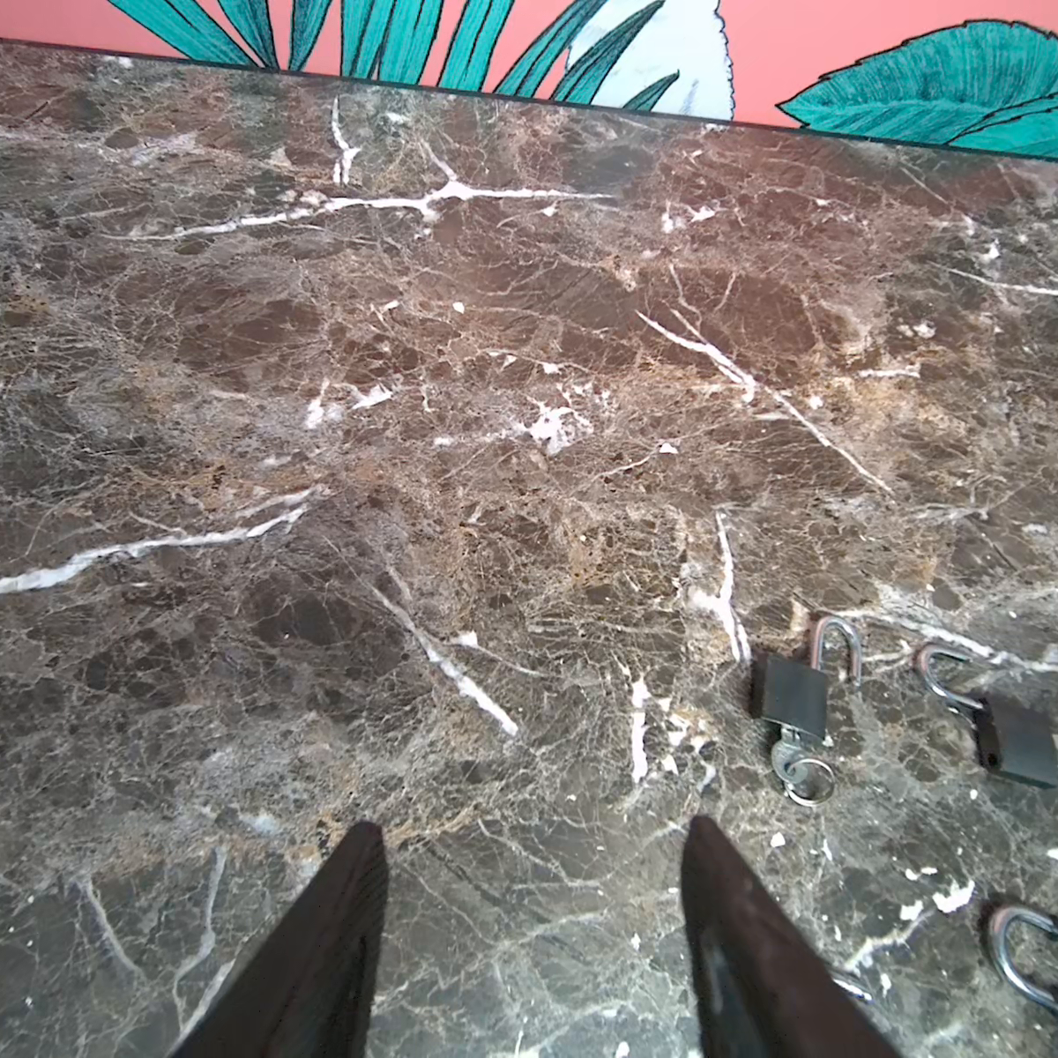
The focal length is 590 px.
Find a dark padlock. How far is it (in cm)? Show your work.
Pixel: (792, 689)
Opposite edges: (781, 781), (822, 618)
Size in pixels = √((822 - 781)² + (781 - 618)²) = 168 px
Actual size ≈ 7.4 cm
Depth = focal length · actual size / size in pixels = 590 · 7.4 / 168 = 26.0 cm
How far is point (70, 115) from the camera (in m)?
0.341
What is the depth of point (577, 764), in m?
0.247
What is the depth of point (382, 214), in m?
0.348
